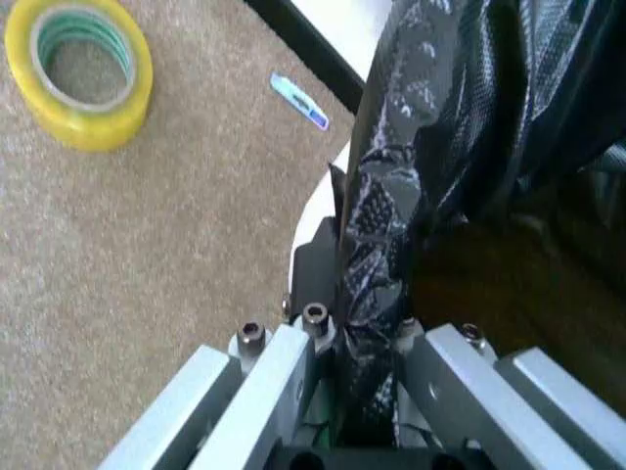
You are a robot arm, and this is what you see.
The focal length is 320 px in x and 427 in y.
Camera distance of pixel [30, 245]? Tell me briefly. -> 30.8 centimetres from the camera.
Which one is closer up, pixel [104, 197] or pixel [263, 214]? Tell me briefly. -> Pixel [104, 197] is the nearer one.
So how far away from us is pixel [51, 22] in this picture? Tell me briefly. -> Estimated at 31.1 centimetres.
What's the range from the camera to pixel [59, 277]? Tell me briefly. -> Maybe 31.6 centimetres.
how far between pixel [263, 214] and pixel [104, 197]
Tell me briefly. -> Estimated: 19.0 centimetres.
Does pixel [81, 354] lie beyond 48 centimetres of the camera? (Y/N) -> N
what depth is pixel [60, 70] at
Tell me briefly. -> Close to 33.4 centimetres.
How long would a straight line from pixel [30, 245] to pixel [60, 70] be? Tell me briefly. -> Somewhere around 14.3 centimetres.
